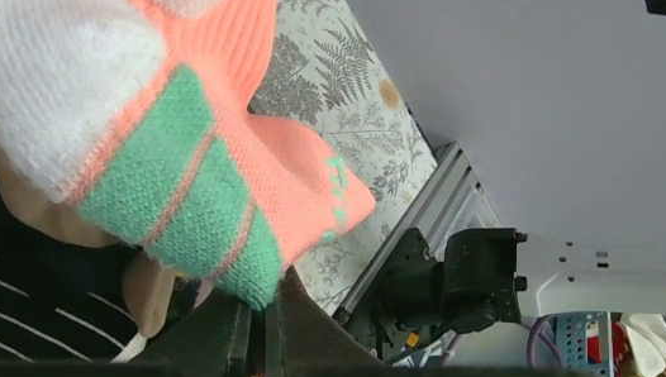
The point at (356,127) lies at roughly 65.5 centimetres from the camera.
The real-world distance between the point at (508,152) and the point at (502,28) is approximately 18.0 centimetres.
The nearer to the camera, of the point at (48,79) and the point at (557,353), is the point at (48,79).
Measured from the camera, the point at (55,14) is 8.4 centimetres away.
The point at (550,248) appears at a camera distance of 50.2 centimetres.
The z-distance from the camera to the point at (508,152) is 81.4 centimetres.
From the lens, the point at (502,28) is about 72.9 centimetres away.
